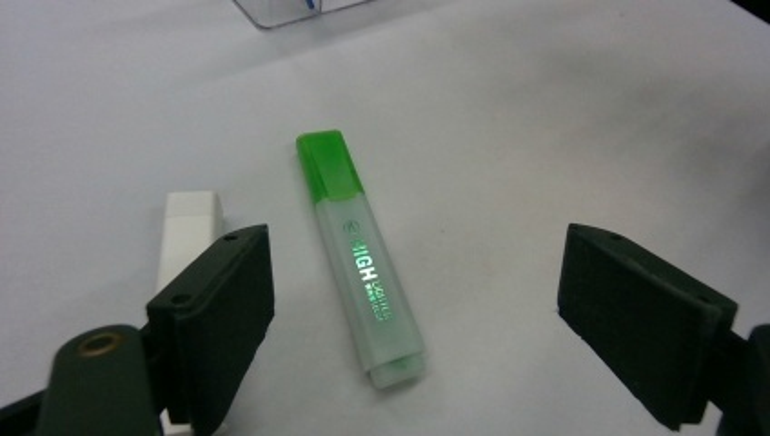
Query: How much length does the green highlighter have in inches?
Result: I'd say 4.7 inches.
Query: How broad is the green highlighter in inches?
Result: That'd be about 0.9 inches.
